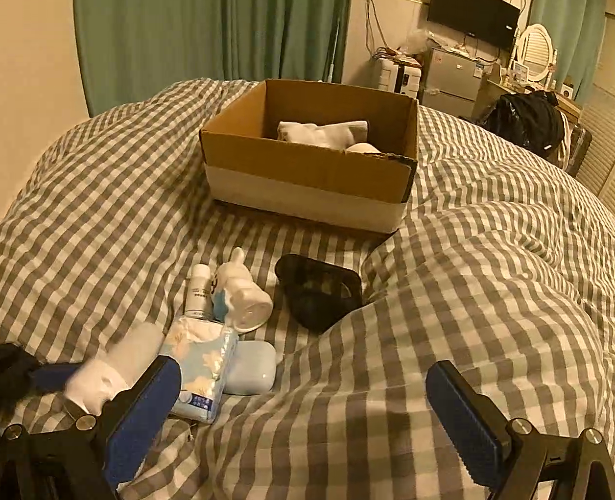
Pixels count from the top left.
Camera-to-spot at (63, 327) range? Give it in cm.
16.4 centimeters
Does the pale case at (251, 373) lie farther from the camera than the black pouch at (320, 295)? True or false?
false
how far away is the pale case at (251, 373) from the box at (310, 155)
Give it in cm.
19.0 centimeters
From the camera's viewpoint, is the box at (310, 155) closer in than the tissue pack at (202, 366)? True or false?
false
